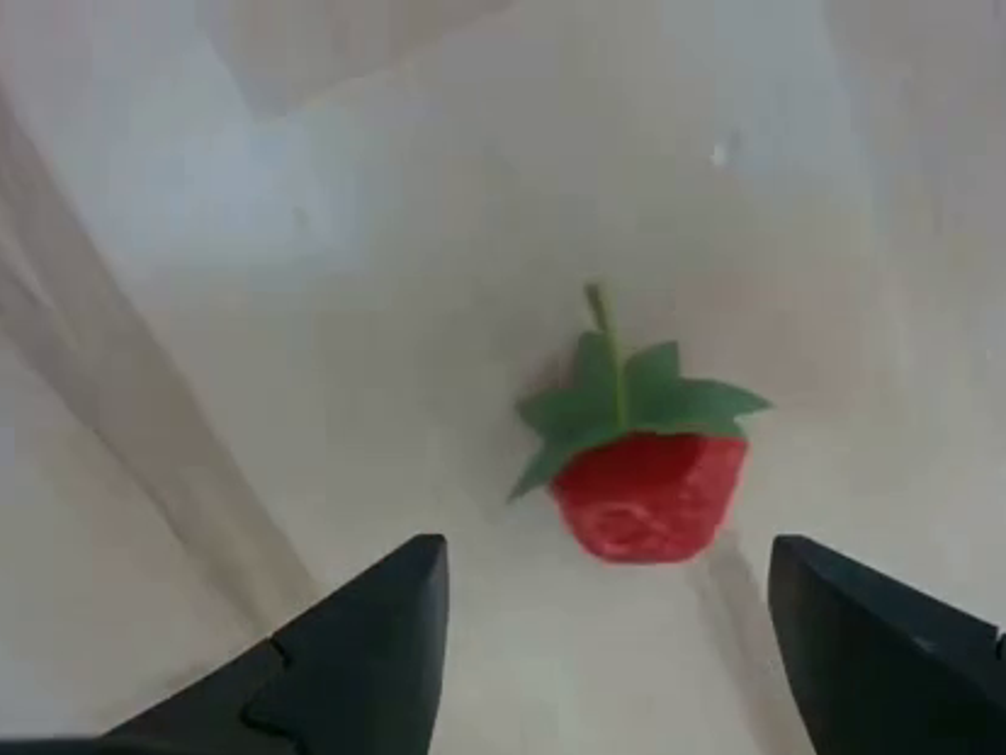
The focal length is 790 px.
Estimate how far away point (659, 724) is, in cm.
16.7
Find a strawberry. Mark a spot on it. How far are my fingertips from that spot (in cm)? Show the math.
Where the fingertips would meet: at (632, 567), depth ≈ 10.9 cm
Strawberry: at (637, 464), depth ≈ 12.3 cm
Ahead = object depth − fingertip depth = 12.3 − 10.9 = 1.4 cm
Right of the fingertips ≈ 0.2 cm
Down from the fingertips ≈ -1.4 cm
Straight-line distance = √(ahead² + right² + down²) = √(1.4² + 0.2² + (-1.4)²) = 2.0 cm
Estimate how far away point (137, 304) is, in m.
0.13
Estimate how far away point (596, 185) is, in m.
0.13
